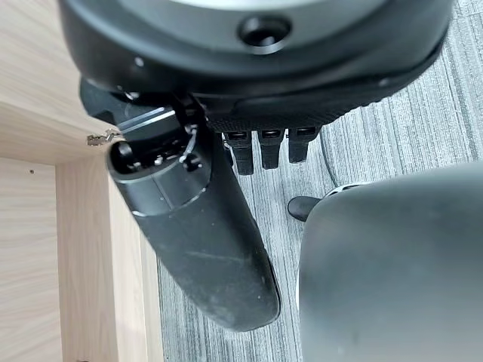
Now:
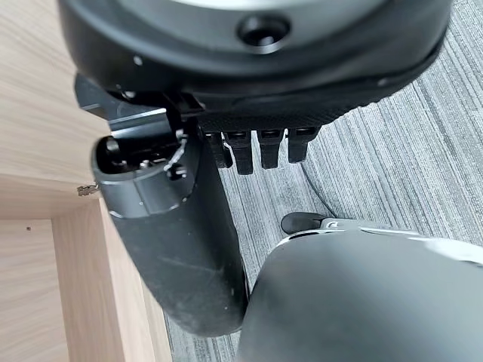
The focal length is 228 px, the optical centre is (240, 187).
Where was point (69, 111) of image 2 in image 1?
hidden
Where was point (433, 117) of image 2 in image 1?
[463, 120]
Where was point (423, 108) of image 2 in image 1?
[455, 108]
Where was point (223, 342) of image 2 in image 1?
hidden
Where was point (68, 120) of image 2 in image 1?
hidden
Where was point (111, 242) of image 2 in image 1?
[114, 198]
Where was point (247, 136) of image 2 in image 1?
on the gripper
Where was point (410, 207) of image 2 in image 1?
hidden
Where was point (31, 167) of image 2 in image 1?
[43, 104]
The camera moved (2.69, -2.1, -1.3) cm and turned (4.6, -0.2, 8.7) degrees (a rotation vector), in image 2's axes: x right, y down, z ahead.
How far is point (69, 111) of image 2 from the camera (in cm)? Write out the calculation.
Same point in image 1: hidden, so can't triangulate
Depth ~ 34.2 cm
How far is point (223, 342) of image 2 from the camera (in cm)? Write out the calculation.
Same point in image 1: hidden, so can't triangulate
Depth ~ 59.5 cm
